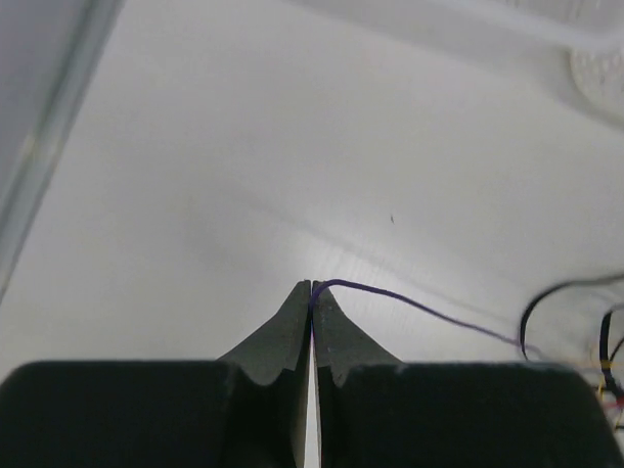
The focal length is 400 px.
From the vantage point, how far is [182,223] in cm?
36.1

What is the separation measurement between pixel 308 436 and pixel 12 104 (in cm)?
39.1

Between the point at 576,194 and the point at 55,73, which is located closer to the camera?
the point at 55,73

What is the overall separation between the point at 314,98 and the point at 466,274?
0.718ft

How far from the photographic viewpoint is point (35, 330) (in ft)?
1.16

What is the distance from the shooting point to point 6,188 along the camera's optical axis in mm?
356

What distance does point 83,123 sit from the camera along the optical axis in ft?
1.16

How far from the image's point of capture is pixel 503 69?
380 mm

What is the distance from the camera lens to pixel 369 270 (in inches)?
14.75

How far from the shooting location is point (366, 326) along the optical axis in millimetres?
376

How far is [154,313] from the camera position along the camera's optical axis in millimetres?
361

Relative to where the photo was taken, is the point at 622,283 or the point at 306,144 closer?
the point at 306,144

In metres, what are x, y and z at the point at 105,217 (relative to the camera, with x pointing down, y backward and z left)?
(-0.015, -0.355, 0.183)

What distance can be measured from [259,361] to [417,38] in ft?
1.23

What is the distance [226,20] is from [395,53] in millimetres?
155

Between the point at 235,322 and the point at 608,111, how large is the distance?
40.4cm

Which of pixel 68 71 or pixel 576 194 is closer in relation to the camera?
pixel 68 71

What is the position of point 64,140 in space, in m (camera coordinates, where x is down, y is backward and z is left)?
(-0.082, -0.354, 0.218)

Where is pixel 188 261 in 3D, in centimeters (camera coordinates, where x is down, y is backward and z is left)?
(2.4, -36.2, 11.1)

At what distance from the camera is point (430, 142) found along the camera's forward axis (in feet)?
1.24

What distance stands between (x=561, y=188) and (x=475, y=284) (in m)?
0.13
